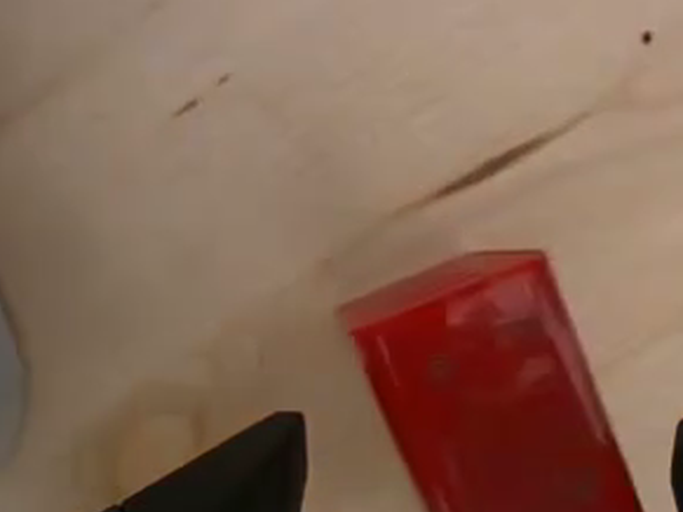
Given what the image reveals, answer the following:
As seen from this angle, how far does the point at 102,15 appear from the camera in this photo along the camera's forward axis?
13.0cm

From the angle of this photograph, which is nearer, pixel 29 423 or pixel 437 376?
pixel 437 376

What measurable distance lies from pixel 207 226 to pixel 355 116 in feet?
0.103

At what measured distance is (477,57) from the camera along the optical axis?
0.133 metres

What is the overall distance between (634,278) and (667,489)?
0.042 m

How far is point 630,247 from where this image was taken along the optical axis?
13.6 centimetres

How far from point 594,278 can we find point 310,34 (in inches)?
2.59

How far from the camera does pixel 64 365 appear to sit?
0.130 m

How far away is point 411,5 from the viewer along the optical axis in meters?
0.133

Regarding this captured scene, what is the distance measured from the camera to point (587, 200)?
135 mm

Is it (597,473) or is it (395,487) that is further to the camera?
(395,487)

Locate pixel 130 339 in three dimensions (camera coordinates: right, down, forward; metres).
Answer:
(-0.035, 0.014, 0.131)

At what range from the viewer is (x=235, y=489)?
7.9cm

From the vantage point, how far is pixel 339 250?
0.436 feet

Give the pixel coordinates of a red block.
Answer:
(508, 468)

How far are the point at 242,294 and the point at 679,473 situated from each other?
75mm

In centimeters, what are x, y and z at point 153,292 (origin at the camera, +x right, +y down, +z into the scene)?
(-3.1, 0.6, 13.1)
